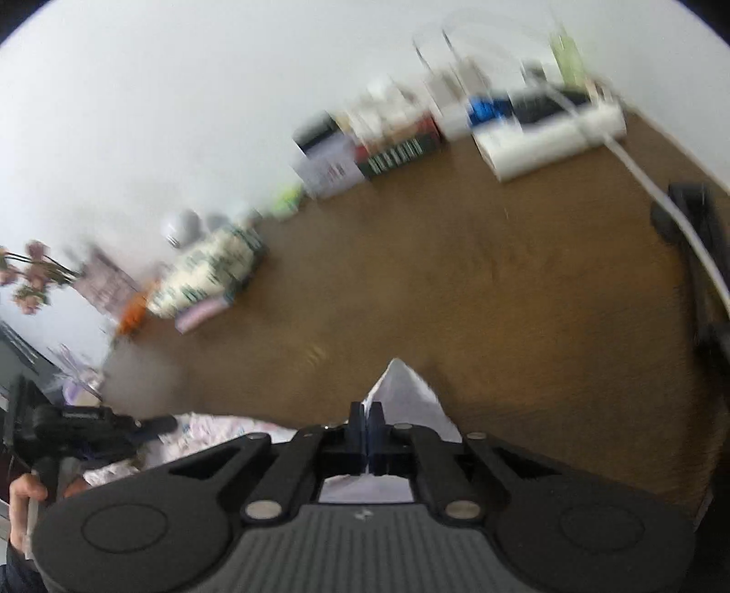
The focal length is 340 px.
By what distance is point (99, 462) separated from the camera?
230 millimetres

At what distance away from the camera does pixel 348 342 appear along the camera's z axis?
0.24 m

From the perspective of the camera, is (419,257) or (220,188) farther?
(220,188)

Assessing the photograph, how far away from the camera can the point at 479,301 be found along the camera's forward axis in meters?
0.20

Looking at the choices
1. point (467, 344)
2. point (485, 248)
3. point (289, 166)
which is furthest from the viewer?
point (289, 166)

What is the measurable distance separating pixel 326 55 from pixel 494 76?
210 millimetres

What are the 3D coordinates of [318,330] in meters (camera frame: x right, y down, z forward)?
(-0.036, 0.027, 0.268)

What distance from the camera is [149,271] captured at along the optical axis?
2.431ft

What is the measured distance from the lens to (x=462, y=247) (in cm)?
23.4

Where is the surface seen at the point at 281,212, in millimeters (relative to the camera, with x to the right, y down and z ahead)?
(-126, -130, 500)

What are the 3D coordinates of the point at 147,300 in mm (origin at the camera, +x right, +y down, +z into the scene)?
(-508, -3, 683)

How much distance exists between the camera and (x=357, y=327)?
0.803ft

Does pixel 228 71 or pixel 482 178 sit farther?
pixel 228 71

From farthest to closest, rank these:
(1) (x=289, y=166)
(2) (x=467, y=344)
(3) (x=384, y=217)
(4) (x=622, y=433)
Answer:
(1) (x=289, y=166) → (3) (x=384, y=217) → (2) (x=467, y=344) → (4) (x=622, y=433)

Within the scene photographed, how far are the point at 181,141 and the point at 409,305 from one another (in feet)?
1.70

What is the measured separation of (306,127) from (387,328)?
36.7cm

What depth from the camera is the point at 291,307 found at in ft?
1.03

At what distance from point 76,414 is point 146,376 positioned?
268mm

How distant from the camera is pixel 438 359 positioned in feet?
0.61

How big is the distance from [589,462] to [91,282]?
1017 mm

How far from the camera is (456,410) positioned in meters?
0.16

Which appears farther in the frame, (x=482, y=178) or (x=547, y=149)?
(x=482, y=178)

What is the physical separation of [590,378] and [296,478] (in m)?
0.14
